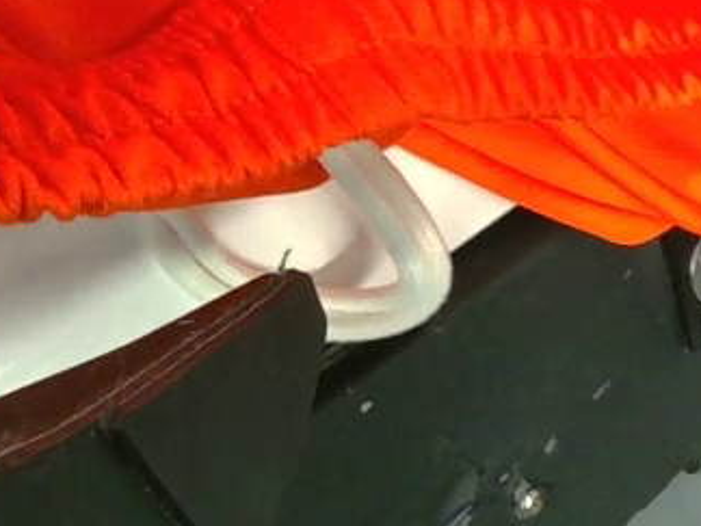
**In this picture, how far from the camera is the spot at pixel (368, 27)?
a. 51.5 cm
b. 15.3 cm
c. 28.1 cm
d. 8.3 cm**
b.

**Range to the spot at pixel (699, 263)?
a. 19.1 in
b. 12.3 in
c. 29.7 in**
b.

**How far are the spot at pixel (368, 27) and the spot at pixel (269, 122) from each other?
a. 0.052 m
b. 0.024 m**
b.

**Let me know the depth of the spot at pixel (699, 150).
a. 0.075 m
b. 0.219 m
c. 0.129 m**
b.

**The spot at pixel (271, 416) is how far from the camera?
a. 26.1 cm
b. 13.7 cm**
b.

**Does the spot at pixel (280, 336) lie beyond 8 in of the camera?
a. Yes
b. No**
b.

